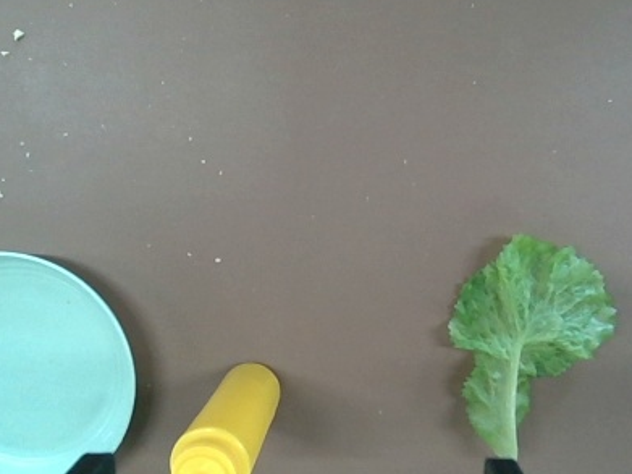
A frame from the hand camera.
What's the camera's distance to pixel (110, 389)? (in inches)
It's 19.9 in away.
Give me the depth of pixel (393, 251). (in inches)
19.1 in, roughly.
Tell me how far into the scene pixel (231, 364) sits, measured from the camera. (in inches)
Pixel (231, 364) sits about 19.9 in away.
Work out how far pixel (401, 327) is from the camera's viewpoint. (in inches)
Roughly 19.4 in.
